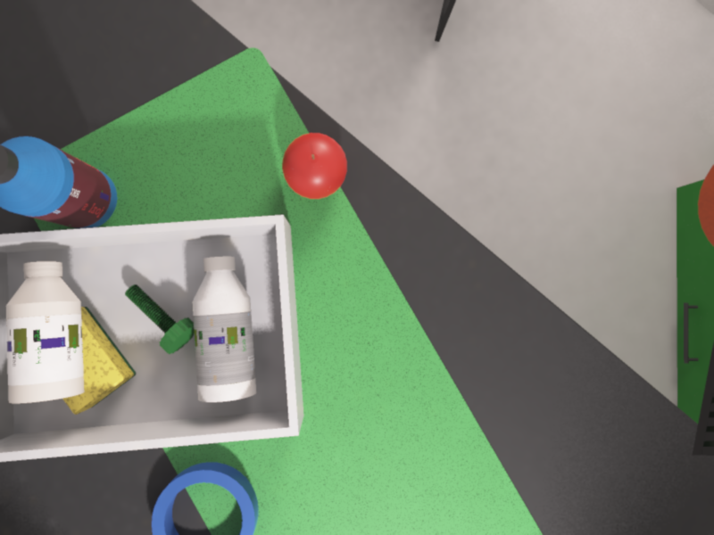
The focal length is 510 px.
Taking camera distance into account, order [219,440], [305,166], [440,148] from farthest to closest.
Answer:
[440,148]
[305,166]
[219,440]

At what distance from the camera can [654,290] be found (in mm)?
1428

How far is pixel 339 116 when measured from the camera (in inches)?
55.83

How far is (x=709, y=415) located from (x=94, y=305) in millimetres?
524

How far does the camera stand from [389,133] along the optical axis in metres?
1.42

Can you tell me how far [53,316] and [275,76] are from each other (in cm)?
32.3

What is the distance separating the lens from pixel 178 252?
53.3 cm

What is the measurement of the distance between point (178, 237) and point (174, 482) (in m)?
0.24

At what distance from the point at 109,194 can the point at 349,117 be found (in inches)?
39.06

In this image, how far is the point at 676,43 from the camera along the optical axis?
4.824 feet

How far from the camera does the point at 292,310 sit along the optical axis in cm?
48.8

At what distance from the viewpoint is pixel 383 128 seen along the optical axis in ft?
4.66

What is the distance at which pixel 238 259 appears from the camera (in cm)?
53.5

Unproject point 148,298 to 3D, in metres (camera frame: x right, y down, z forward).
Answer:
(-0.210, 0.031, 0.514)

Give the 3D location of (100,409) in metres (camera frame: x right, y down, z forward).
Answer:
(-0.263, 0.146, 0.521)

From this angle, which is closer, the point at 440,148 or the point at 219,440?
the point at 219,440

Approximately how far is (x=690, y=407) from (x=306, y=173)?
135.5cm

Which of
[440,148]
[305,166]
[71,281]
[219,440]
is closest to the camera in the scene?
[219,440]

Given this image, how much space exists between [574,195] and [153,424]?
4.211 ft

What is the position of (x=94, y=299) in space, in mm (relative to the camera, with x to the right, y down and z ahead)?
(-272, 33, 527)

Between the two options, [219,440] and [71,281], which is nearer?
[219,440]

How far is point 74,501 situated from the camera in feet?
1.70

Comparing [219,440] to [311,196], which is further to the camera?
[311,196]
